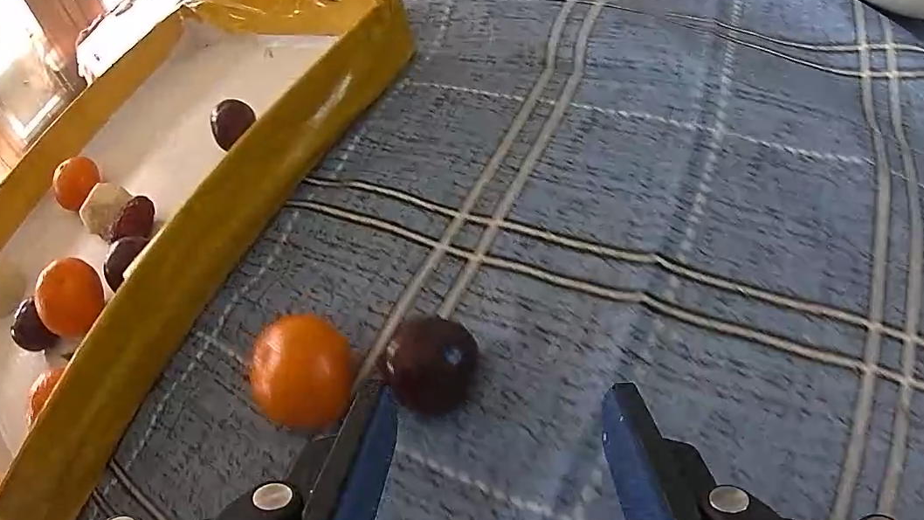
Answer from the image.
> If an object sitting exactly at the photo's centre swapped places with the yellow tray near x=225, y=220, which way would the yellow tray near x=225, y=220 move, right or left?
right
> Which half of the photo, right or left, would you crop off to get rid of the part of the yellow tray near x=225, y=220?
left
